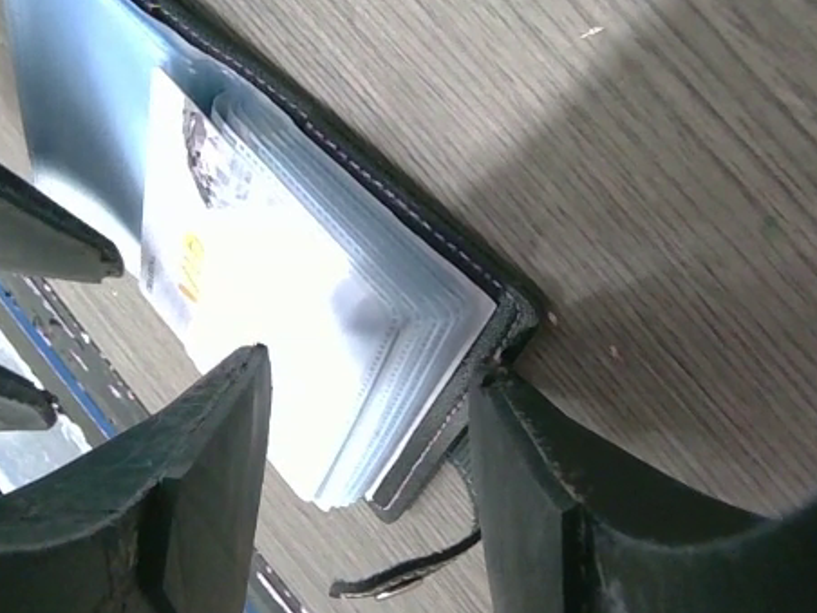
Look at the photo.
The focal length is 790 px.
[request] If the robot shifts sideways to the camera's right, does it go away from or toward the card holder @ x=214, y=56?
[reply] away from
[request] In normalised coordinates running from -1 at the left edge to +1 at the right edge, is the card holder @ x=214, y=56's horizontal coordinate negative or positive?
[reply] negative
